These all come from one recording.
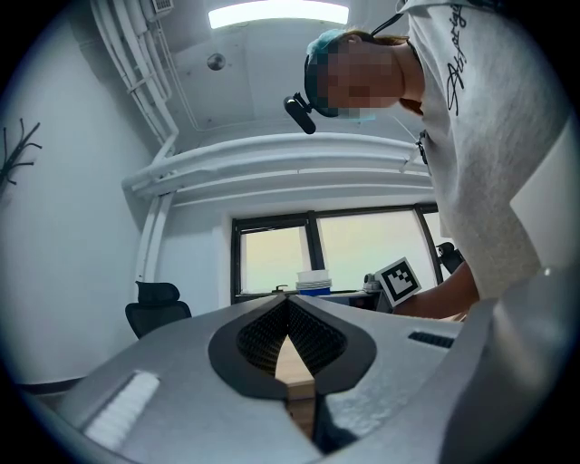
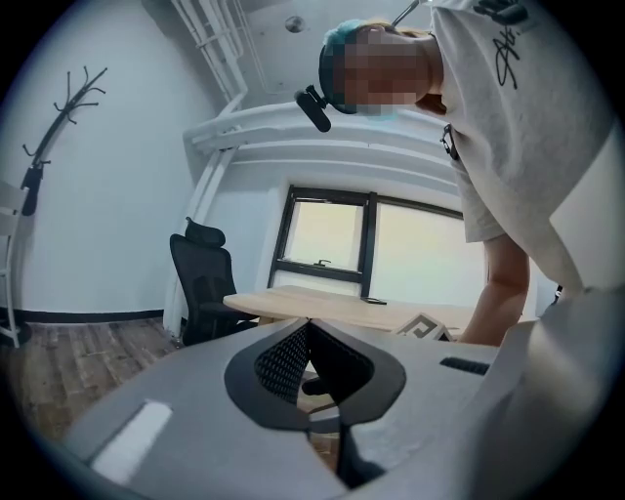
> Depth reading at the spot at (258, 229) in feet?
4.3
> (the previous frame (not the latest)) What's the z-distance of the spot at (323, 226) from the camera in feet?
5.3
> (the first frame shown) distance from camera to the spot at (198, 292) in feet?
3.4
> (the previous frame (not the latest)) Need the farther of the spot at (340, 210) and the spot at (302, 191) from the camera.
spot at (340, 210)
